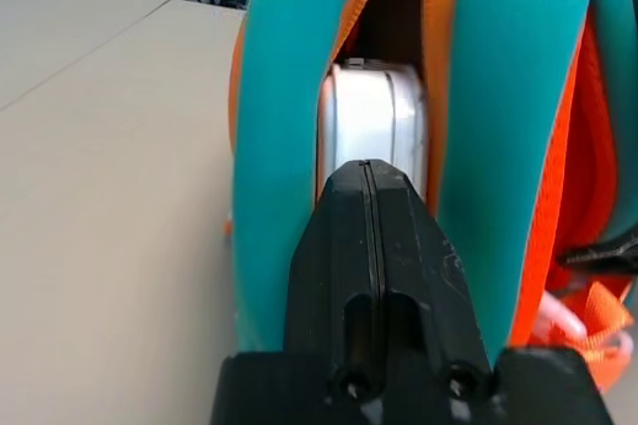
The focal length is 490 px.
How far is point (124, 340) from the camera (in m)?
0.264
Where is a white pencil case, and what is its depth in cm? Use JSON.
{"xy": [373, 114], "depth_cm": 10.8}
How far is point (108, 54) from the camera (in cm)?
52.7
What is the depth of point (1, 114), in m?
0.422
